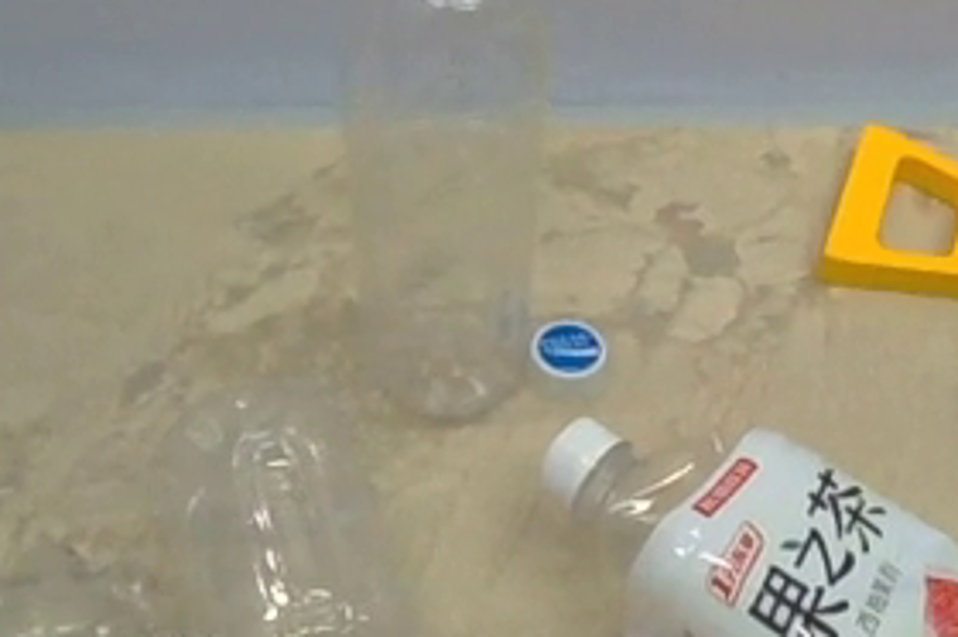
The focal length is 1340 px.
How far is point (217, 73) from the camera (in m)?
0.602
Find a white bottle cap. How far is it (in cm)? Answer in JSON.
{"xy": [586, 443], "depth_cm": 44.1}
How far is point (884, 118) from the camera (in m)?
0.658
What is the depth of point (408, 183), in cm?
42.0
